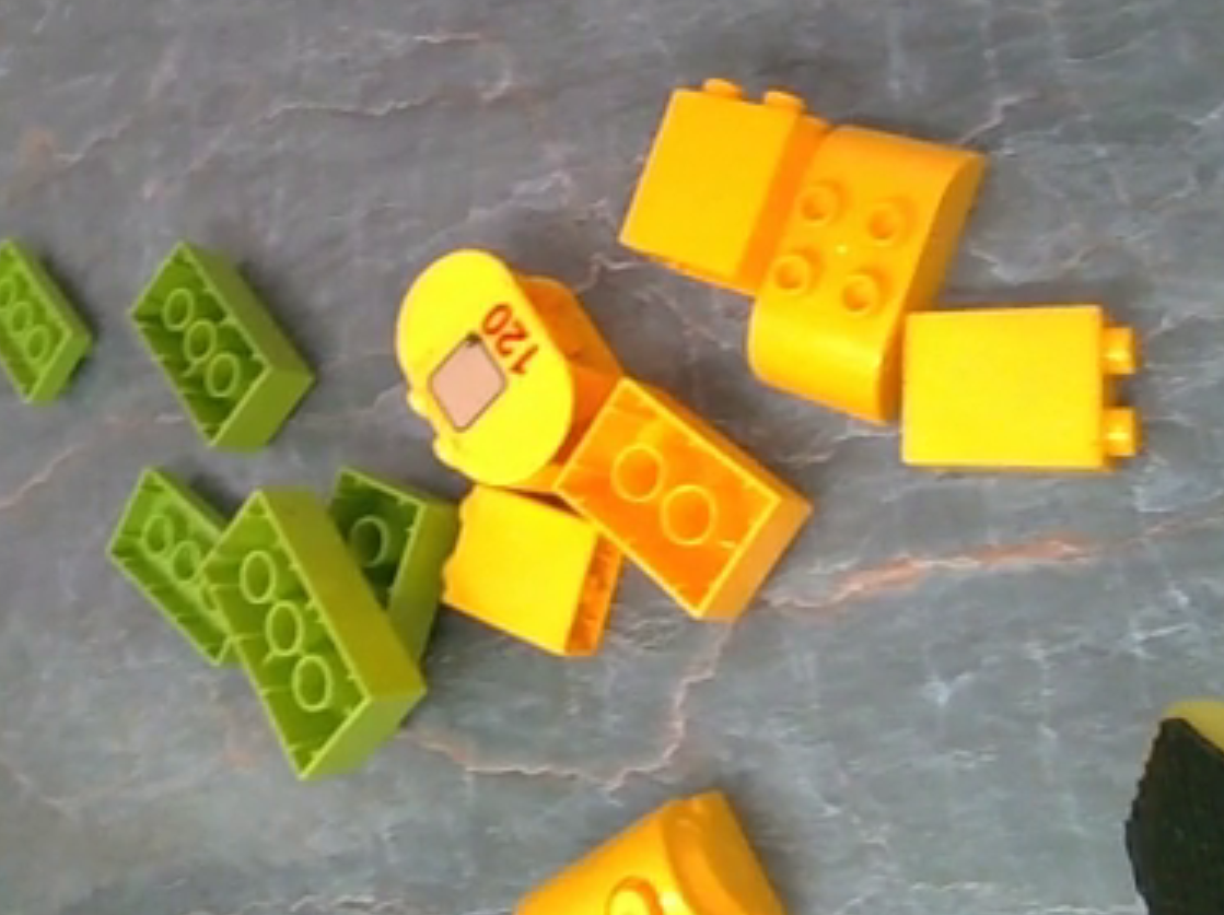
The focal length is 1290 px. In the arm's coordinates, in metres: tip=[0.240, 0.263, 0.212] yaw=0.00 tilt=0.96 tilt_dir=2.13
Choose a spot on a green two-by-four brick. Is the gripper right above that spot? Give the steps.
Green two-by-four brick: pixel (234, 368)
Spot straight below the gripper: (1122, 718)
Error right in the image ≈ -0.227 m
Error up in the image ≈ 0.097 m
Image right, in the arm's axes = (cos(yaw), sin(yaw)) = (cos(0.00), sin(0.00)) = (1.000, 0.000)
Image up, in the arm's axes = (-sin(yaw), cos(yaw)) = (0.000, 1.000)
Move = error right * image right + error up * image up = -0.227 * (1.000, 0.000) + 0.097 * (0.000, 1.000) = (-0.227, 0.097) m
New position = tip + move = (0.240, 0.263) + (-0.227, 0.097) = (0.013, 0.360) m
Distance to move = sqrt((-0.227)^2 + 0.097^2) = 0.247 m
Lined up (within 0.02 m)? 0.247 >= 0.02, so no
